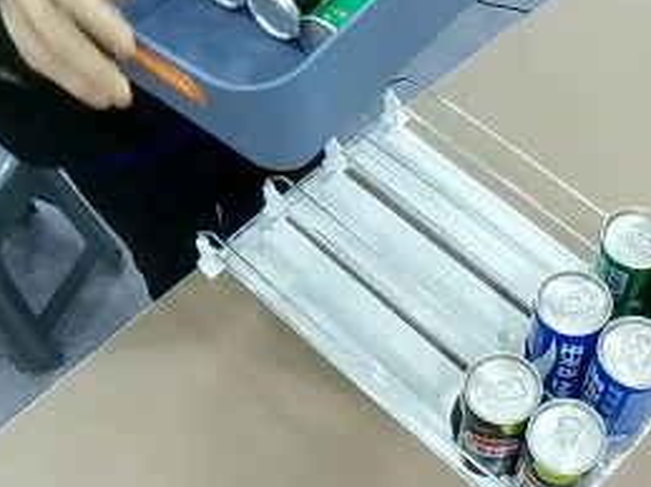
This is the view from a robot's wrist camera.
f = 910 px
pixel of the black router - No black router visible.
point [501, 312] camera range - 29 inches.
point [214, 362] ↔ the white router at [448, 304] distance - Not visible.
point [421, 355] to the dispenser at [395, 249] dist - 4 inches.
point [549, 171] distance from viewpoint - 32 inches.
